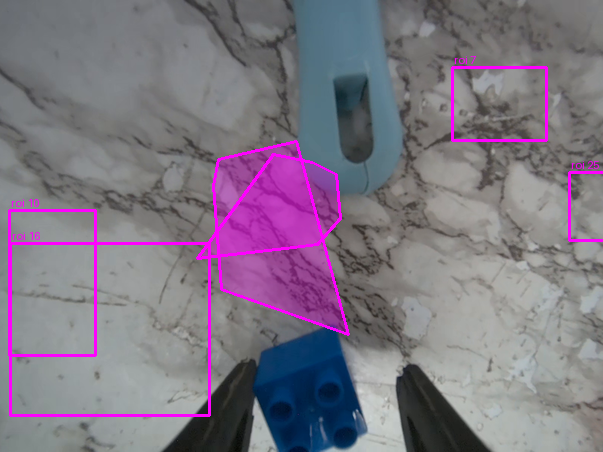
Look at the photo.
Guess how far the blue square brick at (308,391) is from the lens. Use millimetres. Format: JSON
{"estimate_mm": 81}
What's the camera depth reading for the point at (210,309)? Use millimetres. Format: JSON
{"estimate_mm": 100}
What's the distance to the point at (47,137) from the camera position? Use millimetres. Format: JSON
{"estimate_mm": 92}
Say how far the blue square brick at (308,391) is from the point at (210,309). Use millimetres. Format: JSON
{"estimate_mm": 46}
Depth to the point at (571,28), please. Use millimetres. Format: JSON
{"estimate_mm": 88}
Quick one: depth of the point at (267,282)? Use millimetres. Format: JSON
{"estimate_mm": 99}
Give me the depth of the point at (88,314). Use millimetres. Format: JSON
{"estimate_mm": 100}
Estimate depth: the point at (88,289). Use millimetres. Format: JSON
{"estimate_mm": 99}
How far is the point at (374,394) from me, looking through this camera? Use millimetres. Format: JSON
{"estimate_mm": 106}
